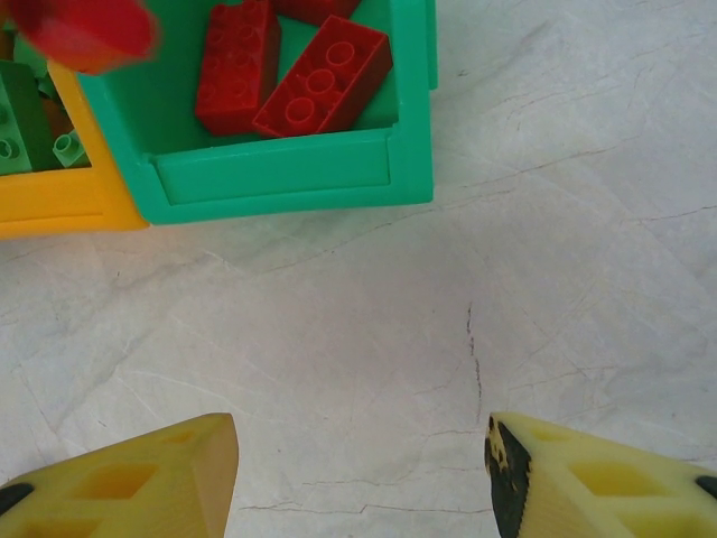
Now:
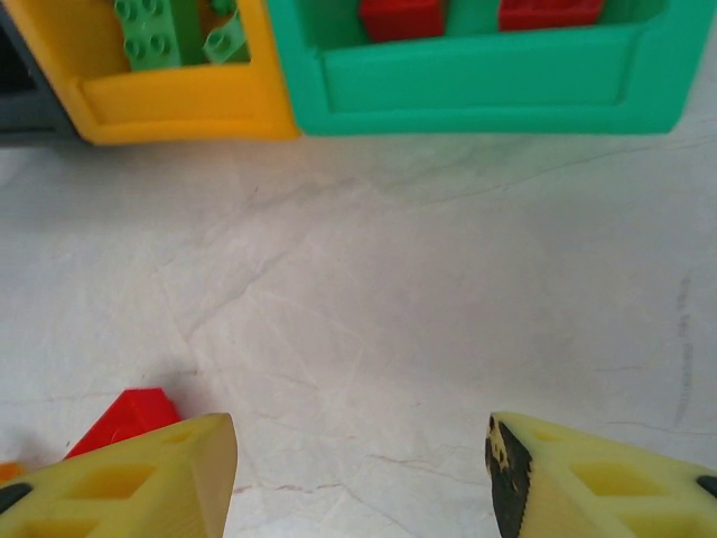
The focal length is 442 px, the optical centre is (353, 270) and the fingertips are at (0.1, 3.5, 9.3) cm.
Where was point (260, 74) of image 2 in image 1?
[101, 177]
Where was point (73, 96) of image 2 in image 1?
out of view
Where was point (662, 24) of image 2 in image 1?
[400, 128]
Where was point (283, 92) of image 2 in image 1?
[126, 191]
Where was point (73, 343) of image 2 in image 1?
out of view
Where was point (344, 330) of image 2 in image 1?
[209, 394]
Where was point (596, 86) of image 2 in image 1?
[371, 172]
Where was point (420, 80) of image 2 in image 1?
[241, 174]
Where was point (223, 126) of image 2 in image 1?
[75, 222]
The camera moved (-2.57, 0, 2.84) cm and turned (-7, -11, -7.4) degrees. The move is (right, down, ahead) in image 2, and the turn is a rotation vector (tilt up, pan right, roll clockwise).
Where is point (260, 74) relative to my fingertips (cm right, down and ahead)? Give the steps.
Same point in image 1: (101, 177)
Lens distortion: small
Corrected for the turn = (101, 177) rotated by (7, 11, 7.4) degrees = (213, 104)
Disparity in x = 213 - 260 = -47 px
Pixels from centre = 213 - 353 = -140 px
Depth = (focal length * move right - pixels from centre * move ahead) / disparity = (442 * (-2.57) - (-140) * 2.84) / (-47) = (-1135.94 - (-397.6)) / (-47) = -738.34 / (-47) = 15.7 cm
Right of the camera = (x - centre x) * depth / focal length = (260 - 353) * 15.7 / 442 = -3.3 cm
Down from the camera = (y - centre y) * depth / focal length = (74 - 270) * 15.7 / 442 = -7.0 cm
From the fingertips = (right, down, depth) - fingertips = (-3.3, -7.0, 15.7) - (0.1, 3.5, 9.3) = (-3.4, -10.5, 6.4) cm
Would the fingertips close on that exact spot? no
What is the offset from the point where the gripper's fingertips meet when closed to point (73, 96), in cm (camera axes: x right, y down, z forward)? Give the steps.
Same point in image 1: out of view, so can't triangulate
Depth by eye ≈ 19.7 cm
Right of the camera ≈ -12.7 cm
Down from the camera ≈ -7.8 cm
From the fingertips = (right, down, depth) - fingertips = (-12.7, -7.8, 19.7) - (0.1, 3.5, 9.3) = (-12.8, -11.3, 10.4) cm
Would the fingertips close on that exact spot? no
